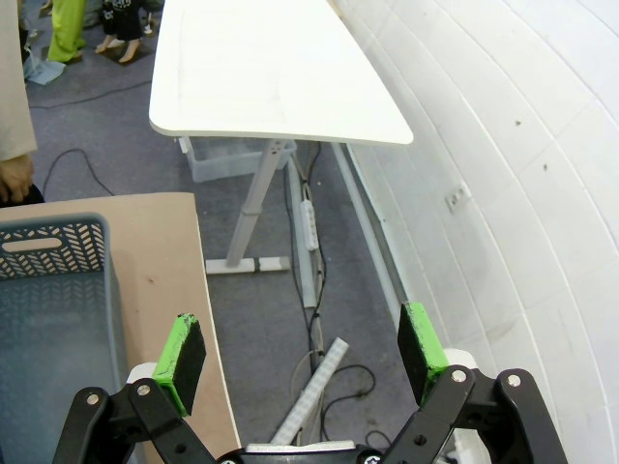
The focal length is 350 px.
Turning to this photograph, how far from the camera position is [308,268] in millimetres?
1566

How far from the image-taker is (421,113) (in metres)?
1.403

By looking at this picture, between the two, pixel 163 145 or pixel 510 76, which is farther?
pixel 163 145

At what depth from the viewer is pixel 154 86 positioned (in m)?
0.621

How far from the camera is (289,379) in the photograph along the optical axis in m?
1.313

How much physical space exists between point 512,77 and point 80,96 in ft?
7.089

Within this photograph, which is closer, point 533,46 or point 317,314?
point 533,46

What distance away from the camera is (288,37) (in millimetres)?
869

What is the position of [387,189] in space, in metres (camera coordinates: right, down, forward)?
(0.384, -0.246, 1.691)

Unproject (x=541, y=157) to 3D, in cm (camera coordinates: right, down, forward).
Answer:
(73.4, -26.2, 92.2)

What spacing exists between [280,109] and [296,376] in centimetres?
102.9

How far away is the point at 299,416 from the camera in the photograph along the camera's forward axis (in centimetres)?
120.9

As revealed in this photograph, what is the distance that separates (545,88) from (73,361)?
1306 millimetres

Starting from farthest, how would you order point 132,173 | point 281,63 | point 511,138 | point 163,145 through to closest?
point 163,145 → point 132,173 → point 511,138 → point 281,63

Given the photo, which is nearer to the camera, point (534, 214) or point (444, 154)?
point (534, 214)

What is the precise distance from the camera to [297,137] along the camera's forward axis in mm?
677

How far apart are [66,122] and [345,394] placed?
195.3 cm

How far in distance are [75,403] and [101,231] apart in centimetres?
29.9

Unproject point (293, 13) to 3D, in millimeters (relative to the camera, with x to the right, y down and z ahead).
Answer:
(-51, -732, 971)

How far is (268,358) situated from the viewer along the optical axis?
133.3 cm

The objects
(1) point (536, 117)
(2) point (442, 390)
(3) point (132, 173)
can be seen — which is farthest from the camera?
(3) point (132, 173)

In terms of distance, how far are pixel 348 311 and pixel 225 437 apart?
120.4cm

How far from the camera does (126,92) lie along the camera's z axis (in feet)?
5.769
